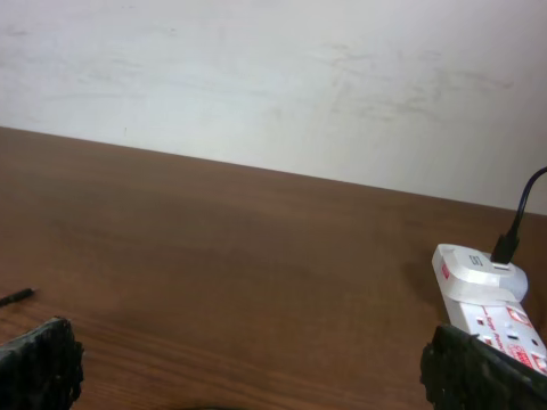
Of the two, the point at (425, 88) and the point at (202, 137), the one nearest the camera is the point at (425, 88).
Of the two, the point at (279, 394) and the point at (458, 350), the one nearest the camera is the point at (458, 350).
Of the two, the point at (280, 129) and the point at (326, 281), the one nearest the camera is the point at (326, 281).
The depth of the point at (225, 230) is 45.4 cm.
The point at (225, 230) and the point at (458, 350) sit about 38.4 cm from each other.
